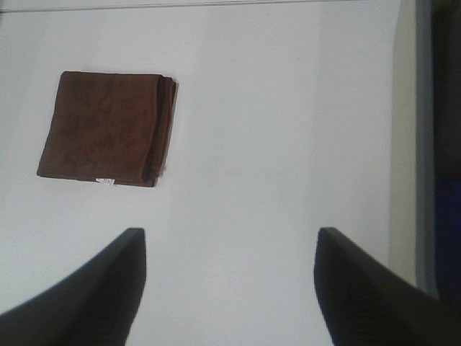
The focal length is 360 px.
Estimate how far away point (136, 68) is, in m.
0.516
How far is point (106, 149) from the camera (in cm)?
47.2
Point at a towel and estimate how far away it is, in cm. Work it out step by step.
Location: (109, 129)
Edge pixels: (102, 178), (112, 74)
Span in the image = √((112 - 102)² + (178 - 74)²) = 104 px
True span ≈ 14.7 cm
Depth = focal length · true span / span in the image = 360 · 14.7 / 104 = 50.9 cm
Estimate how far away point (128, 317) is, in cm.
10.2
